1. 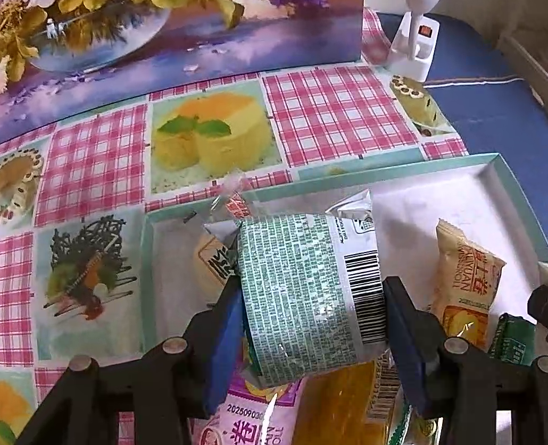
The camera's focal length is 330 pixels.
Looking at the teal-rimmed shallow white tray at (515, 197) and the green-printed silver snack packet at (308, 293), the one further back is the teal-rimmed shallow white tray.
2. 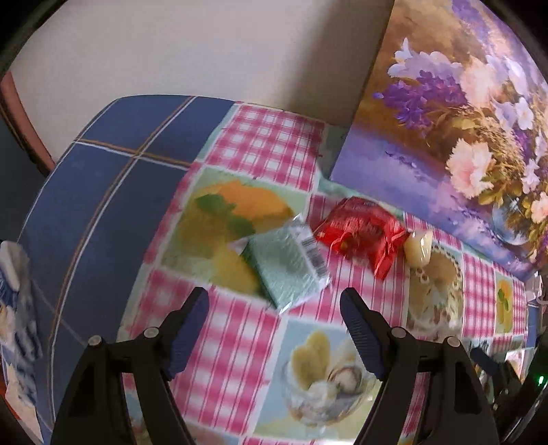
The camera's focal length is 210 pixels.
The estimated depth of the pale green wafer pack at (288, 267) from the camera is 154 millimeters.
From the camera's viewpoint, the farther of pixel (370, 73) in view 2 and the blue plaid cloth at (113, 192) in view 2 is the blue plaid cloth at (113, 192) in view 2.
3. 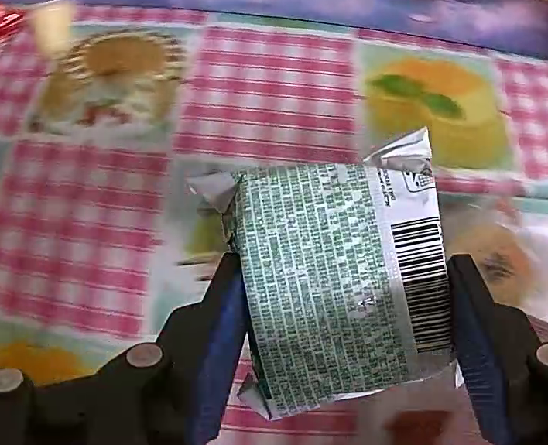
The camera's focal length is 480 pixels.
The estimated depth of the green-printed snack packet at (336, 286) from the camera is 104 millimeters.
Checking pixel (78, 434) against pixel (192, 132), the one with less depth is pixel (78, 434).
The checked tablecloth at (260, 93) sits 332 millimeters from the camera.
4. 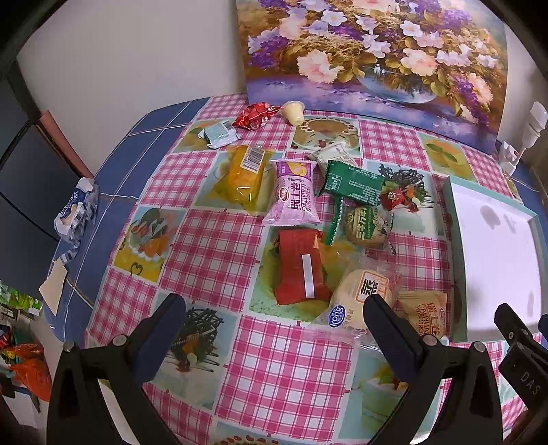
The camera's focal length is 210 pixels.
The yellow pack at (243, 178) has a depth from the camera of 252 millimeters.
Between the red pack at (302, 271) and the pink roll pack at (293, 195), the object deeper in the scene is the pink roll pack.
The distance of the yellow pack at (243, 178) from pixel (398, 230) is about 203 millimeters.
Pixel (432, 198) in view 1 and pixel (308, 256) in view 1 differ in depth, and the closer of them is pixel (308, 256) in view 1.
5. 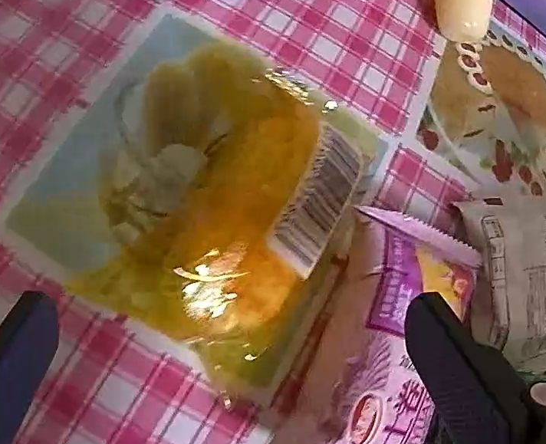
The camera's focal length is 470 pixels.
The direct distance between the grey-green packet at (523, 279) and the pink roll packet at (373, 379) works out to 92 millimeters.
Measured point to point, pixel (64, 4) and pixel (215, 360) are 163 millimeters apart.
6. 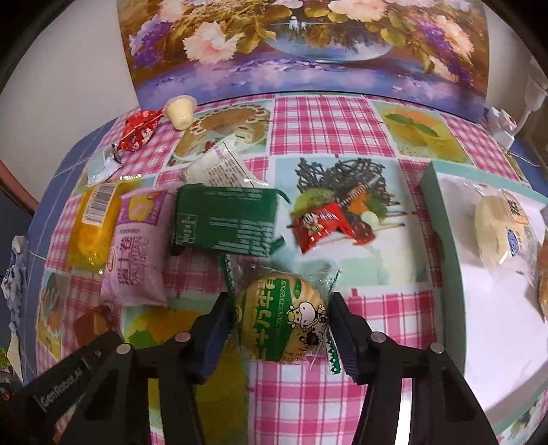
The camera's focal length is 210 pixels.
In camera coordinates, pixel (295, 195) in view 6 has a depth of 161 millimeters.
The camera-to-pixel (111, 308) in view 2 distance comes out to 146 millimeters.
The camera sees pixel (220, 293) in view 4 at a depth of 228 millimeters.
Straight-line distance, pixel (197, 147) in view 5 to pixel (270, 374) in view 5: 90 millimeters.
